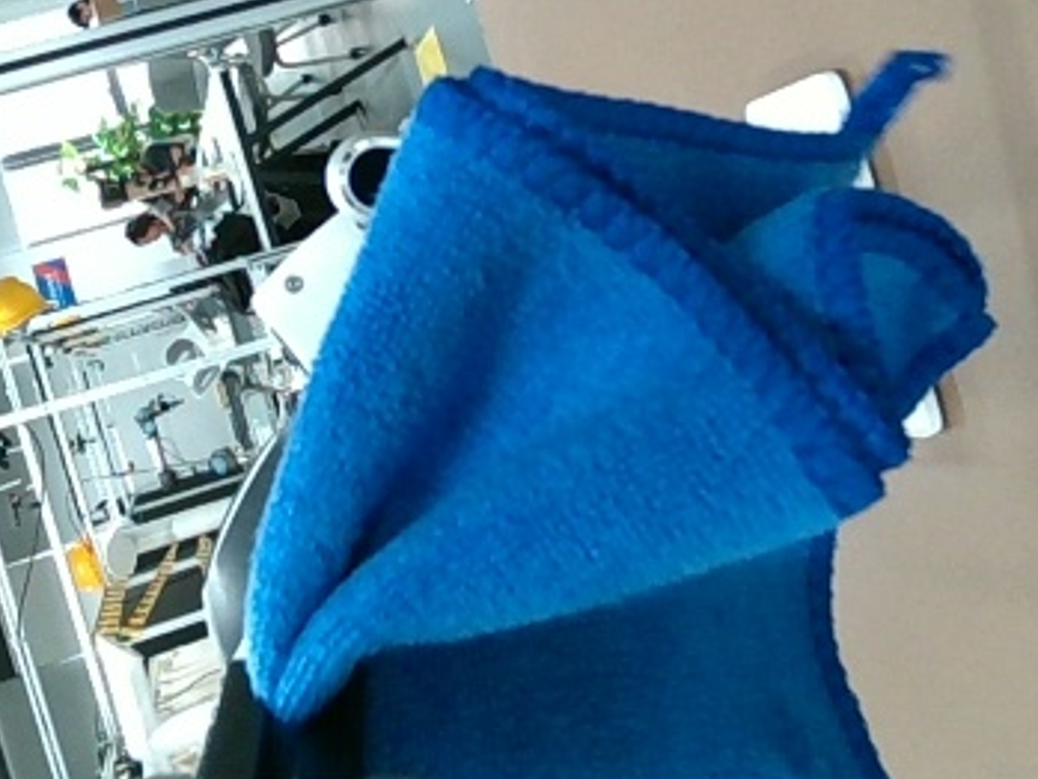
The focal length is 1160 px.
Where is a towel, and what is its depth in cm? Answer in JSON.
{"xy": [632, 352], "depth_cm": 15.2}
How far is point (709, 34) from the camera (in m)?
0.866
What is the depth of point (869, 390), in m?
0.148
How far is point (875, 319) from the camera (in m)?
0.155
